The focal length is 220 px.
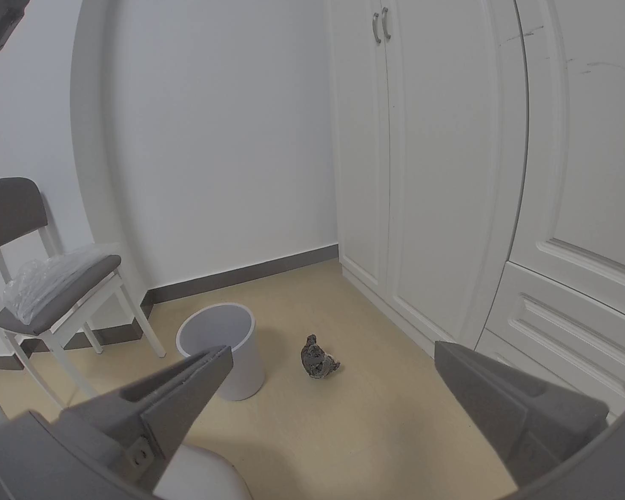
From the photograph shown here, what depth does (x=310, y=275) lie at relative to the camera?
4.119ft

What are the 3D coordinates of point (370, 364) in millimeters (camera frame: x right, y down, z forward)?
(189, 389, 678)

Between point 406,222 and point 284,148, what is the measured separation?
0.748 metres

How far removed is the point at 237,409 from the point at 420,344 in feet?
2.106

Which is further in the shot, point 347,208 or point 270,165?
point 270,165

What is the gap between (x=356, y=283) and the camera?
42.59 inches

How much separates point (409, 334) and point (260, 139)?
43.04 inches

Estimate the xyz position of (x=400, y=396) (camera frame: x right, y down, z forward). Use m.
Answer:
(0.253, 0.440, 0.553)

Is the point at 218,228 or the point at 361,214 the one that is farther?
the point at 218,228

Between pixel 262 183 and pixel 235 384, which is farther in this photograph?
pixel 262 183

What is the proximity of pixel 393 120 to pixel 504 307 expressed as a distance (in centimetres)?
57.4

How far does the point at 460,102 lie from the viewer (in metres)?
0.348

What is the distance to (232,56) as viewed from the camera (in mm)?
779

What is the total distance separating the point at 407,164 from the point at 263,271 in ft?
3.172

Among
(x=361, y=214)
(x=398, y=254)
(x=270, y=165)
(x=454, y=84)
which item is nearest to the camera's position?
(x=454, y=84)

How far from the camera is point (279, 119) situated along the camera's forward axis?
3.233 ft

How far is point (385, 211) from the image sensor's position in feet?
2.327

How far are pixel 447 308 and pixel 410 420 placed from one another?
331 mm

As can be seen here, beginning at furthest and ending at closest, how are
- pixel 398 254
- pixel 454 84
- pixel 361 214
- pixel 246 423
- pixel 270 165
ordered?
pixel 270 165
pixel 361 214
pixel 398 254
pixel 246 423
pixel 454 84

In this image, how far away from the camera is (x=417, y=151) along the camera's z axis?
511 millimetres

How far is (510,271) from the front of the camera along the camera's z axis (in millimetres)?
344

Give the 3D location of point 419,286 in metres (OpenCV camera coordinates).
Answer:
(0.335, 0.119, 0.641)

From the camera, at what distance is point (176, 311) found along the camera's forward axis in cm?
101.8
